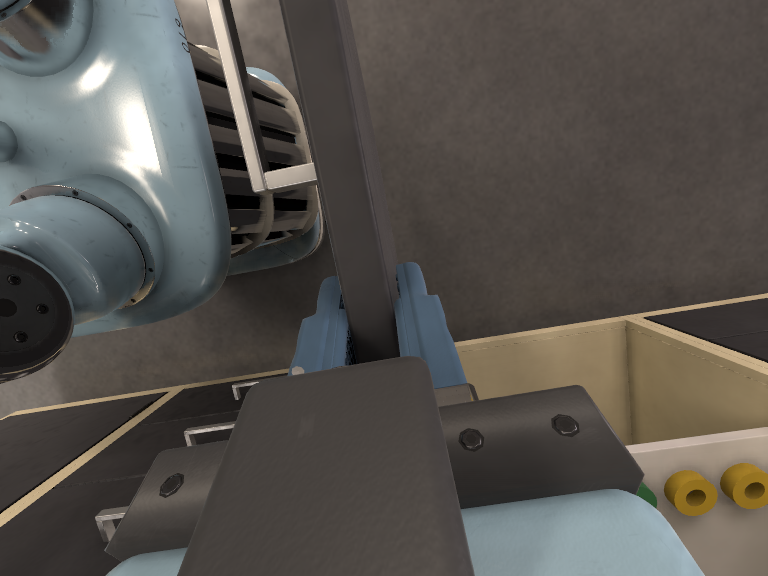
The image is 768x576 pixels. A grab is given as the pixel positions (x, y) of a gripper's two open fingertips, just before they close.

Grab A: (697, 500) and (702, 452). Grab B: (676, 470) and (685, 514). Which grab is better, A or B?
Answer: B

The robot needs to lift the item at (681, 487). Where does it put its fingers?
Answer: [[666, 508], [710, 473]]

